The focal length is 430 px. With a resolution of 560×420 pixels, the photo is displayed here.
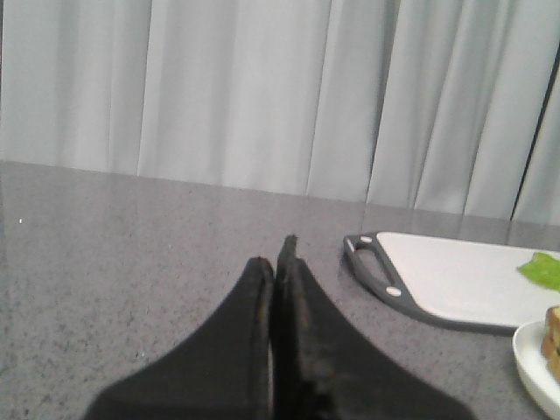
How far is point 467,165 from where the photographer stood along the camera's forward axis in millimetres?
800

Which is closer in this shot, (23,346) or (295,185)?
(23,346)

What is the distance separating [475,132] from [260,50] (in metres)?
0.415

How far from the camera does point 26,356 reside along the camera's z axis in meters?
0.290

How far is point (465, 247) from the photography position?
0.604m

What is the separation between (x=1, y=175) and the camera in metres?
0.698

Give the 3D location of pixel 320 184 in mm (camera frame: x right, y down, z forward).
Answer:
(74, -12, 793)

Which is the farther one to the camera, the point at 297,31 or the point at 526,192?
the point at 526,192

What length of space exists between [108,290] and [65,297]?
0.114 feet

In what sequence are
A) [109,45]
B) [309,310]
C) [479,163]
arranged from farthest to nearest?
1. [479,163]
2. [109,45]
3. [309,310]

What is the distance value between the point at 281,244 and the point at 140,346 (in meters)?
0.256

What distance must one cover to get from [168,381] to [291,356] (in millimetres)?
29

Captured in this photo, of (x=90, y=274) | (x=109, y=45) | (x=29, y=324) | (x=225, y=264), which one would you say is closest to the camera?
(x=29, y=324)

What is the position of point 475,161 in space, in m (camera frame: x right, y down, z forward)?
(0.361, -0.054, 0.800)

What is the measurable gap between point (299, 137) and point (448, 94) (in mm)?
269

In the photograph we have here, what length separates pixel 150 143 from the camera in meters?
0.768

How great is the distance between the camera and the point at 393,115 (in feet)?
2.480

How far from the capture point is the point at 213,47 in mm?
725

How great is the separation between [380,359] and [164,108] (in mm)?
732

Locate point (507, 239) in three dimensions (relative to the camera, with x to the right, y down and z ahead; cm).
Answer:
(36.2, 7.8, 69.0)

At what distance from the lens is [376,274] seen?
1.593 ft

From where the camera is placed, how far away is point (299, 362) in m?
0.075

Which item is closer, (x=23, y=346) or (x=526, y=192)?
(x=23, y=346)
